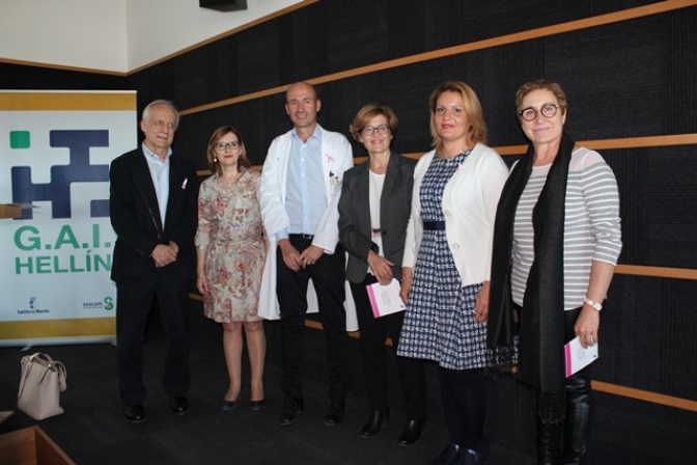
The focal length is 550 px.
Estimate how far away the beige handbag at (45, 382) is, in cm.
301.2
